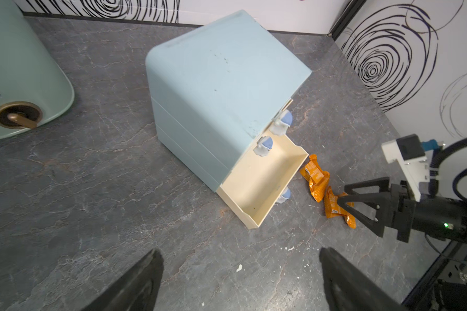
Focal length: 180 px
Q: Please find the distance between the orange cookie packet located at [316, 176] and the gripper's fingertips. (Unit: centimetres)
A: About 31.5 cm from the orange cookie packet located at [316, 176].
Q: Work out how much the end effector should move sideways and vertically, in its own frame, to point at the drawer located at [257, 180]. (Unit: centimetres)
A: Aligning the claw with the drawer located at [257, 180] in gripper coordinates takes 3.2 cm to the right and 10.3 cm down.
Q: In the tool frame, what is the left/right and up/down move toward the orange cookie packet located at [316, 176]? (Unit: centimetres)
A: The alignment correction needed for the orange cookie packet located at [316, 176] in the end effector's frame is 15.9 cm to the right and 11.2 cm down.
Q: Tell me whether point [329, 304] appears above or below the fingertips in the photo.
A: In the photo, point [329, 304] is below the fingertips.
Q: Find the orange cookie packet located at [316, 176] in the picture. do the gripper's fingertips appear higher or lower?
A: In the picture, the gripper's fingertips appear lower than the orange cookie packet located at [316, 176].
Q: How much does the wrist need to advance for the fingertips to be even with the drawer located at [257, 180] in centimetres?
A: The drawer located at [257, 180]: 22.0 cm.
